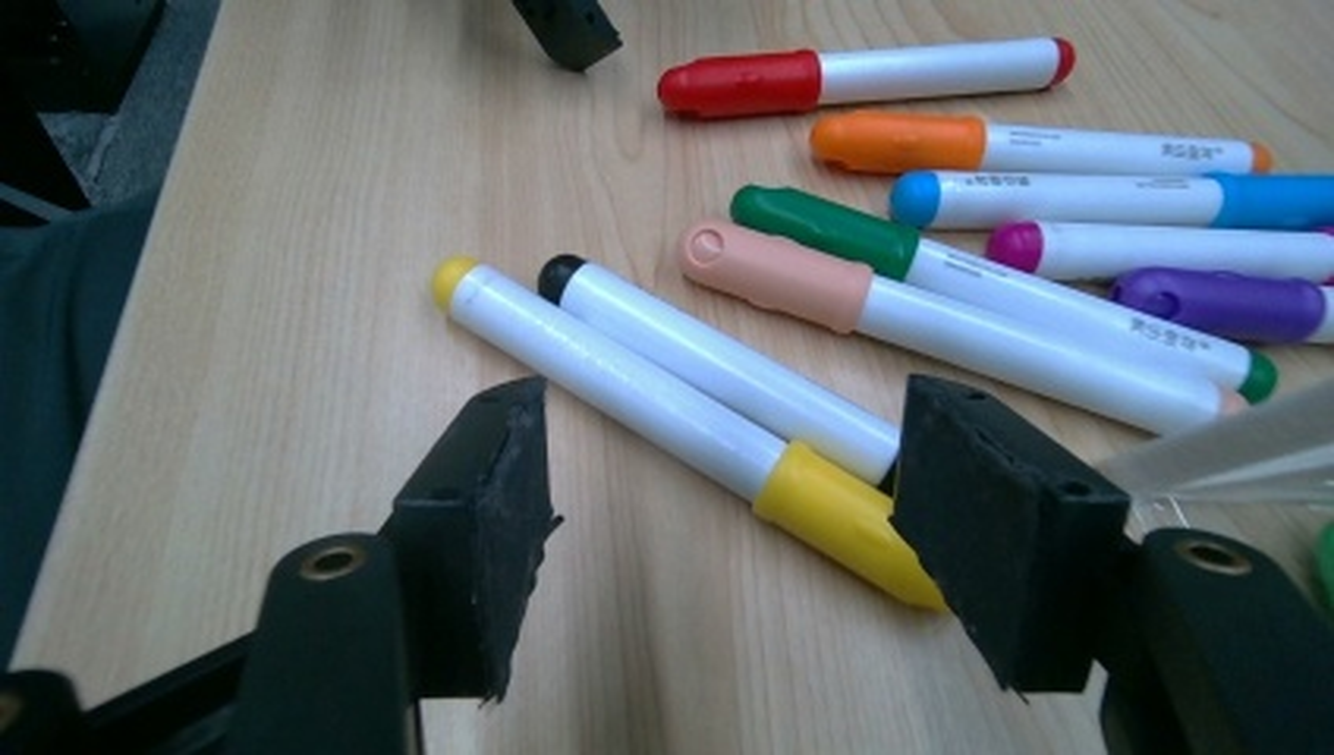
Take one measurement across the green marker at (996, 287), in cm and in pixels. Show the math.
Real size ≈ 13.3 cm
Edges: (738, 195), (1271, 386)
Apparent size = √((1271 - 738)² + (386 - 195)²) = 566 px
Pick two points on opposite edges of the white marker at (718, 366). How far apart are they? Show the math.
Real size ≈ 1.3 cm
Edges: (705, 392), (733, 339)
Apparent size = √((733 - 705)² + (392 - 339)²) = 60 px
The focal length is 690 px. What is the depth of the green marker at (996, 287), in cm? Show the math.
Distance from the camera = focal length · real size / apparent size = 690 · 13.3 / 566 = 16.2 cm
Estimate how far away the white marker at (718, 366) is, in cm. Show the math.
Distance from the camera = focal length · real size / apparent size = 690 · 1.3 / 60 = 14.9 cm
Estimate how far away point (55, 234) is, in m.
0.251
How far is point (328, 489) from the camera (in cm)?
14.4
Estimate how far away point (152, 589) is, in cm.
13.2
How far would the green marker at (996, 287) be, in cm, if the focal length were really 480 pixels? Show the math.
Distance from the camera = focal length · real size / apparent size = 480 · 13.3 / 566 = 11.3 cm
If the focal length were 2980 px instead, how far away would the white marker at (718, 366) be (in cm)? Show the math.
Distance from the camera = focal length · real size / apparent size = 2980 · 1.3 / 60 = 64.6 cm
